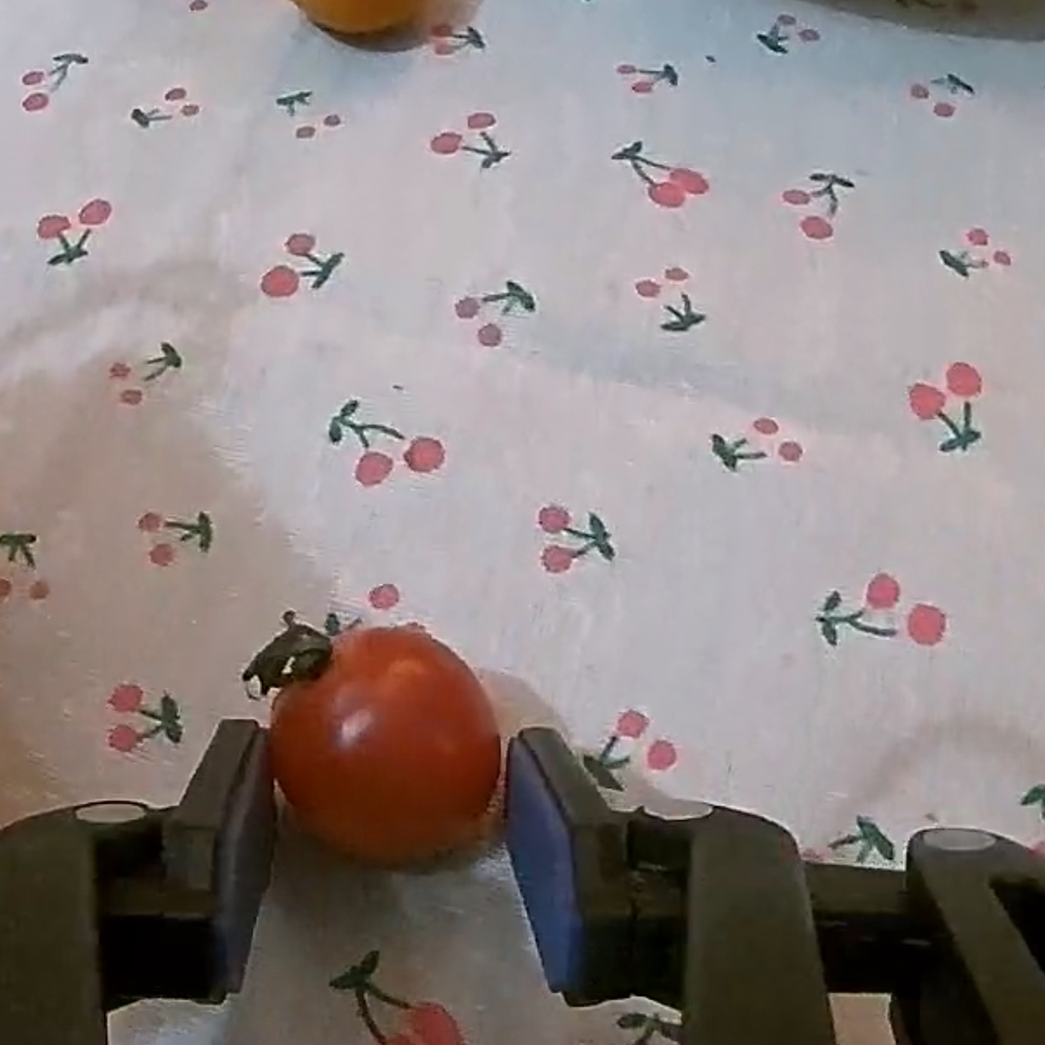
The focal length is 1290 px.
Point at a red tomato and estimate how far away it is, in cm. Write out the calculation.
Location: (387, 744)
Edge pixels: (385, 628), (385, 867)
Size in pixels = 867 - 628 = 239 px
True size ~ 2.7 cm
Distance = focal length * true size / size in pixels = 1290 * 2.7 / 239 = 14.6 cm
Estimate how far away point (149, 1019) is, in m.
0.155
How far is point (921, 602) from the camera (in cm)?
17.9
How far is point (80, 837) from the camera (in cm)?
9.2
